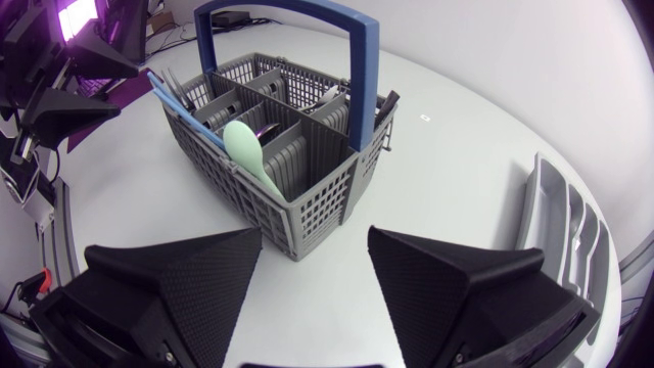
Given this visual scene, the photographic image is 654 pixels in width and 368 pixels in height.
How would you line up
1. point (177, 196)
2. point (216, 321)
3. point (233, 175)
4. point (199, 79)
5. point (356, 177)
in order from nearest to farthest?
point (216, 321)
point (233, 175)
point (356, 177)
point (199, 79)
point (177, 196)

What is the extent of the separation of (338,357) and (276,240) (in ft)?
0.417

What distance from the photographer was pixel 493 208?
0.268 metres

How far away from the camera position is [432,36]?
503 millimetres

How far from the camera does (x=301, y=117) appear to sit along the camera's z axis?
193 millimetres

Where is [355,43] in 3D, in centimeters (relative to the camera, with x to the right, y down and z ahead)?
(2.0, -7.0, 11.1)

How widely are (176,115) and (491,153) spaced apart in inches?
19.12

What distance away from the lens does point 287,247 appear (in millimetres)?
189

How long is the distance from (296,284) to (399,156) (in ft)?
0.744

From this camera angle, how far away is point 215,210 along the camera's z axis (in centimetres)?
26.1

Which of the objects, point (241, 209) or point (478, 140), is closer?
point (241, 209)

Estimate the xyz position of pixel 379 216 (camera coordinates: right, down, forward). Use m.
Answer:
(0.073, 0.052, 0.263)

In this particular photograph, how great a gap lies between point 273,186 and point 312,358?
16.2 centimetres

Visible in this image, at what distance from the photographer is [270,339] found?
6.77 inches

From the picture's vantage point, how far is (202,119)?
22.1 cm

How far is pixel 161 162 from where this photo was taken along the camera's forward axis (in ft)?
1.021

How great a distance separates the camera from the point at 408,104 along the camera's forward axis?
0.423 metres

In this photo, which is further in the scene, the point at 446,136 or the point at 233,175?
the point at 446,136

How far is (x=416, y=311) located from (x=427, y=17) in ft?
2.218

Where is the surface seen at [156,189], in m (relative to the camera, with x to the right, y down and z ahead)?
(-0.231, 0.025, 0.276)

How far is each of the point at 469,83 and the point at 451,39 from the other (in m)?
0.132

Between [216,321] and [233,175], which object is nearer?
[216,321]

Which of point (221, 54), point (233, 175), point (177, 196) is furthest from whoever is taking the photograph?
point (221, 54)
